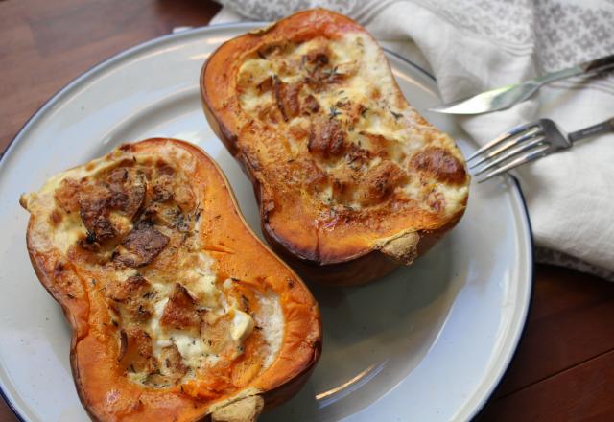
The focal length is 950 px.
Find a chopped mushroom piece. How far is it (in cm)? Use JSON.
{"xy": [141, 246], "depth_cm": 45.8}
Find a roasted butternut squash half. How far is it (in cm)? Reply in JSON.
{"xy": [333, 147], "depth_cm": 48.5}
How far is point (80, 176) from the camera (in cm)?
47.8
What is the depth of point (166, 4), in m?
0.62
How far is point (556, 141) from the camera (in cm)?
54.7
